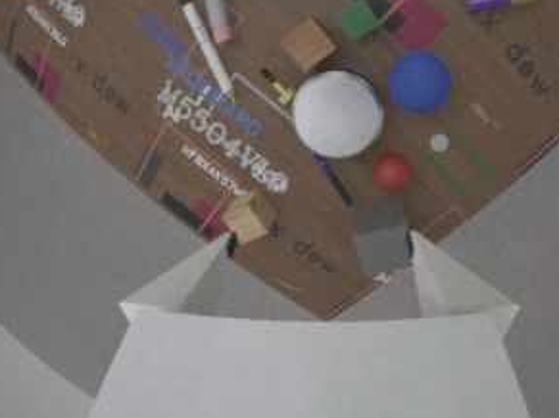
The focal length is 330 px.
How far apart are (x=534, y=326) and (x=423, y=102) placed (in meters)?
1.671

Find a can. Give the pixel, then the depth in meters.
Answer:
(337, 114), 0.288 meters

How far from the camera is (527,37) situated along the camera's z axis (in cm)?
22.9

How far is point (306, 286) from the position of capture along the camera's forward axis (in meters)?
0.457

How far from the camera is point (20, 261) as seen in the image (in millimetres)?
1941

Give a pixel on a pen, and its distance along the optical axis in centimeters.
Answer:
[333, 179], 35.2 centimeters

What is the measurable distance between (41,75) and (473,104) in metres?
0.558

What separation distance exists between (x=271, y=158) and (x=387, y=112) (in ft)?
0.437

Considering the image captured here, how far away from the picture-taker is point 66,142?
126.4cm

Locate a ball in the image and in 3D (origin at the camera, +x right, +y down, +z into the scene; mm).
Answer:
(419, 81), at (109, -103, 236)

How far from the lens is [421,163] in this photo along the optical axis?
1.076 ft

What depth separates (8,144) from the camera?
1.378 meters

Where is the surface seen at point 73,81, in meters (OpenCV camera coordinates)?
(-0.282, -0.161, 0.370)

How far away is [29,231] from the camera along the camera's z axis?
5.555ft

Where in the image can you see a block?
(310, 43)

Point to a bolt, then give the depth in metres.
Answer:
[279, 87], 0.308 metres

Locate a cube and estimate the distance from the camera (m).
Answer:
[381, 236], 0.320 m

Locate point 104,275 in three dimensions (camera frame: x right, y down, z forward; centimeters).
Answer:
(-98.1, 36.5, 167.5)

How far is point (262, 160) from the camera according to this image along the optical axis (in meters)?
0.369
